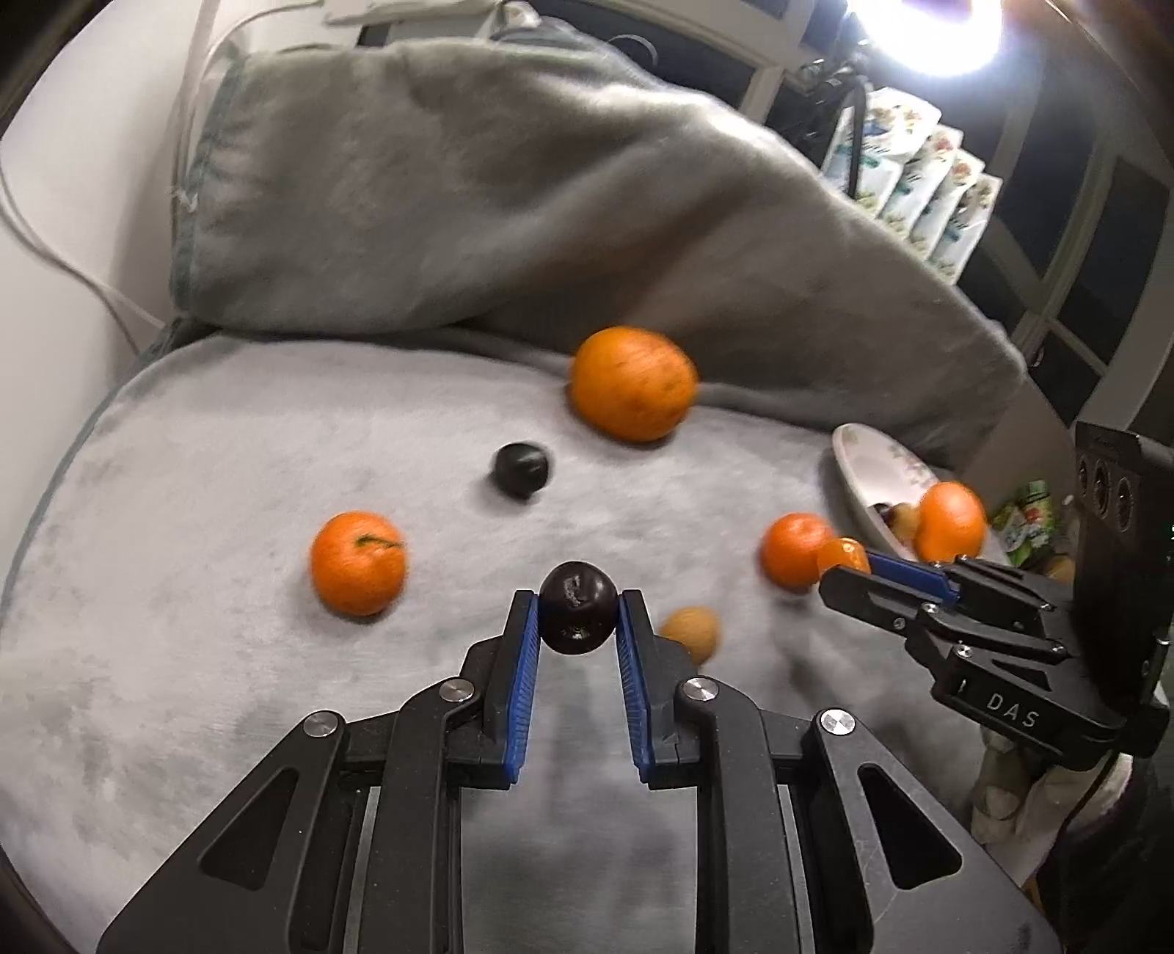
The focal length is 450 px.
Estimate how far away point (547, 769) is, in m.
0.129
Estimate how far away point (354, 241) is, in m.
0.209
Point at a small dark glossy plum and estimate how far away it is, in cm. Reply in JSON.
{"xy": [578, 607], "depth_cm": 10.8}
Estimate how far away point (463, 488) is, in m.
0.202
